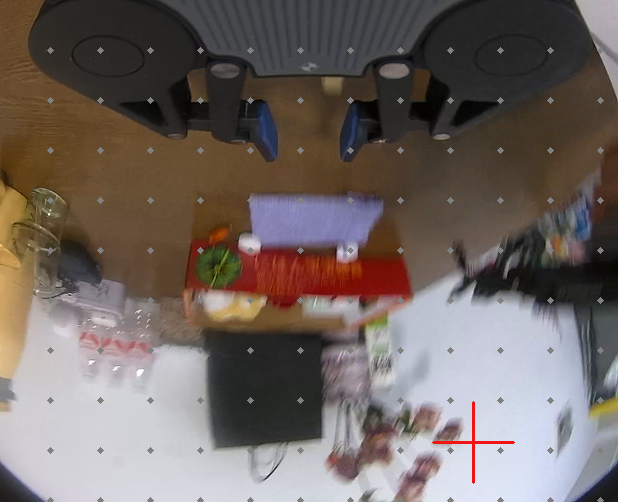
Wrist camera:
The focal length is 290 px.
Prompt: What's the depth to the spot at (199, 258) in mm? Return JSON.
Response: {"estimate_mm": 332}

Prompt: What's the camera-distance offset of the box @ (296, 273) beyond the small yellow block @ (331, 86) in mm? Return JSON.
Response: {"estimate_mm": 180}

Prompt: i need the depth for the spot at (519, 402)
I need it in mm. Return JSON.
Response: {"estimate_mm": 901}

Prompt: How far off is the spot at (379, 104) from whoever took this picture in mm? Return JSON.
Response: {"estimate_mm": 72}

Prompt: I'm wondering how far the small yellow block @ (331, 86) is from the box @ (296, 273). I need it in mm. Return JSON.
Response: {"estimate_mm": 243}

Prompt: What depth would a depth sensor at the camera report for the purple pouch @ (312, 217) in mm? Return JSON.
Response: {"estimate_mm": 319}

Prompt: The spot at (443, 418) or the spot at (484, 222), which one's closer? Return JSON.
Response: {"estimate": "spot at (484, 222)"}

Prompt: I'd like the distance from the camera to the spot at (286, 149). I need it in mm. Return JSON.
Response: {"estimate_mm": 235}

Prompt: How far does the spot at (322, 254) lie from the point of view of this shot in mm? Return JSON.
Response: {"estimate_mm": 395}

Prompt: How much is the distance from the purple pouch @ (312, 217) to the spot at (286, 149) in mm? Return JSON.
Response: {"estimate_mm": 103}

